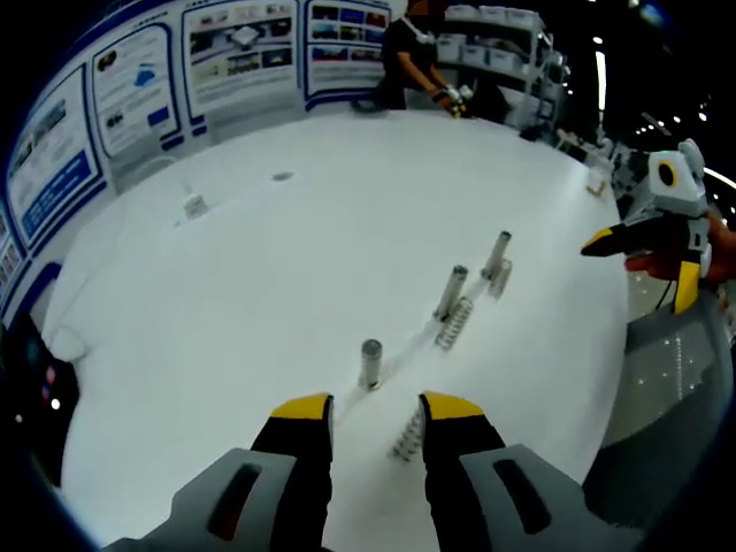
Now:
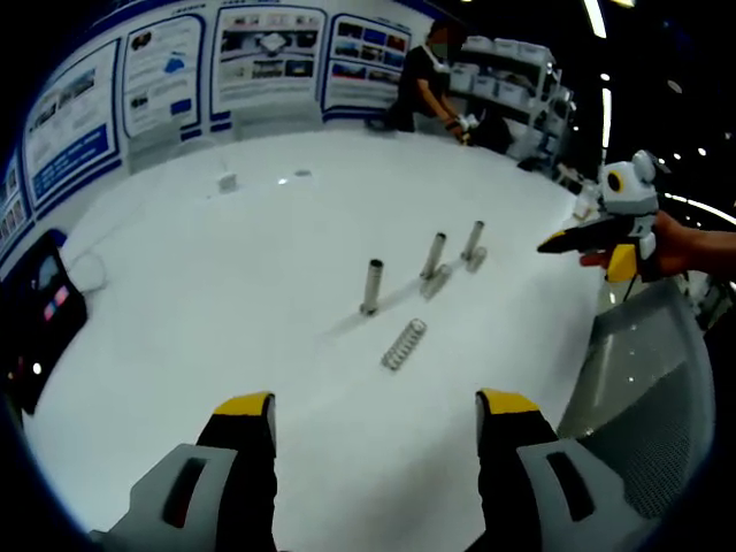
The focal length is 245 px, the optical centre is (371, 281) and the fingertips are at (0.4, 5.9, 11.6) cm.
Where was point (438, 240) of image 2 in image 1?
[455, 276]
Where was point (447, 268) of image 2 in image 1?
[469, 300]
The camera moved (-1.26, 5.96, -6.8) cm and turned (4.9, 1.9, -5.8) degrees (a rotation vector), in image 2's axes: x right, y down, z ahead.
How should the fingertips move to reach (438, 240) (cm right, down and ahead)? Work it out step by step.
In image 1: (455, 276)
Lens distortion: small
Without the rotation = (455, 276) rotated by (-4.9, -1.9, 5.8) degrees = (445, 305)
Shift in y = 305 − 240 = 65 px
Pixels from centre = 305 − 281 = 24 px
Depth = (focal length × move down − pixels from centre × move ahead) / shift = (245 × 5.96 − 24 × (-6.8)) / 65 = (1460.2 − (-163.2)) / 65 = 1623.4 / 65 = 25.0 cm
Right of the camera ≈ 7.1 cm
Down from the camera ≈ -4.3 cm
Offset = (right, down, depth) − fingertips = (7.1, -4.3, 25.0) − (0.4, 5.9, 11.6) = (6.7, -10.2, 13.4) cm
If I closed now, would that point be between the fingertips? no
